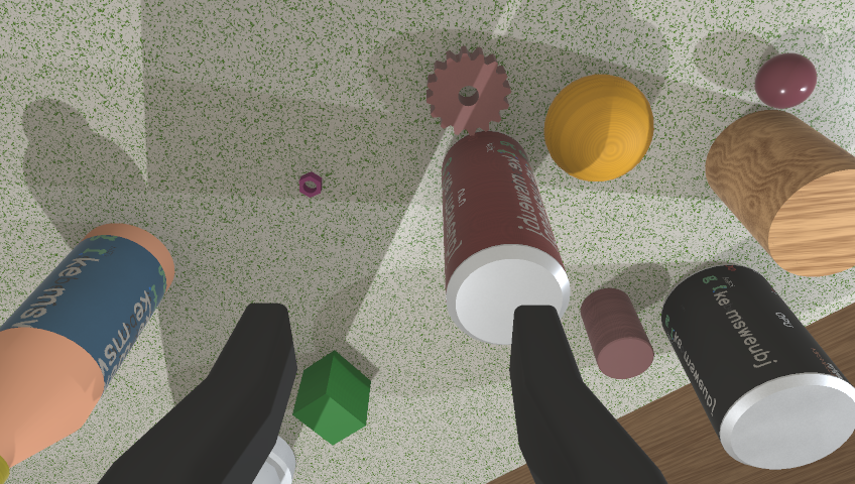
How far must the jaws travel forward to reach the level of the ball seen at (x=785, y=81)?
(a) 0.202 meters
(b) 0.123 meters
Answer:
(a)
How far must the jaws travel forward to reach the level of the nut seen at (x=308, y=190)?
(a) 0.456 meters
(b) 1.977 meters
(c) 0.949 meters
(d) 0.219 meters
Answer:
(d)
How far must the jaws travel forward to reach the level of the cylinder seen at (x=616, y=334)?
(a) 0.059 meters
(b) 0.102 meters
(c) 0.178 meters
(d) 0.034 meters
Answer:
(c)
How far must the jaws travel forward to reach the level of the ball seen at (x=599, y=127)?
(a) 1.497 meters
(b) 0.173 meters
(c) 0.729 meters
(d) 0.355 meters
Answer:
(b)
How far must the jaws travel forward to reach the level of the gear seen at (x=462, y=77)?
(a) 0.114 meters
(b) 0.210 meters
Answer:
(b)
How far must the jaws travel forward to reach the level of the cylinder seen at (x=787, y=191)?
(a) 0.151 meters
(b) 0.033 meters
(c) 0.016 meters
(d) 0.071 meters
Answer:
(a)
